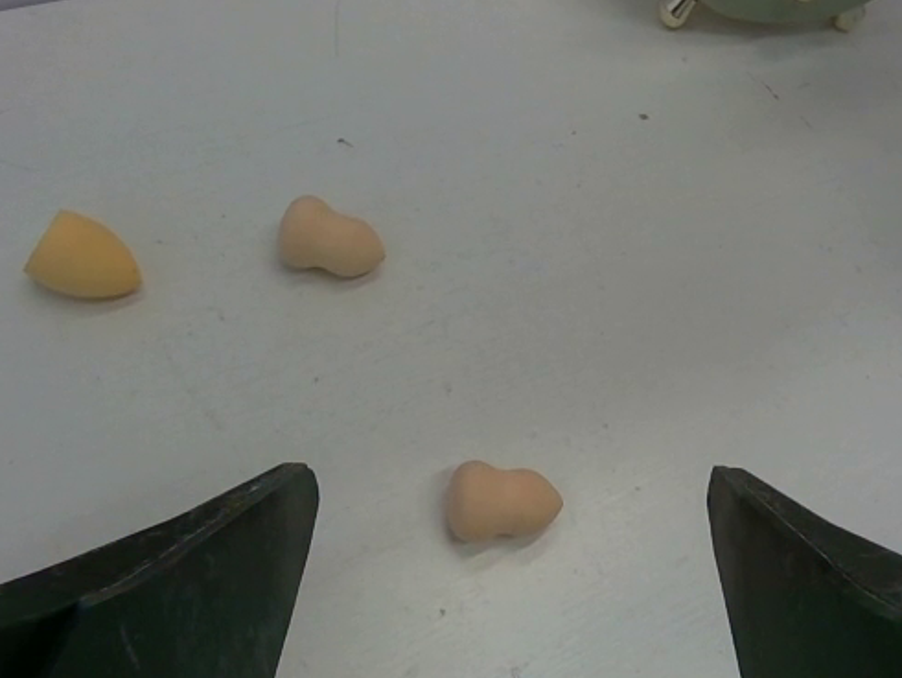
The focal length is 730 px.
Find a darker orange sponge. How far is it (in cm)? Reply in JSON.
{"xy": [81, 255], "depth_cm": 35.4}
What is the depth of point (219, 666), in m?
0.11
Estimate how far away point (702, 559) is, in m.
0.38
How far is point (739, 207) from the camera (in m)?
0.48
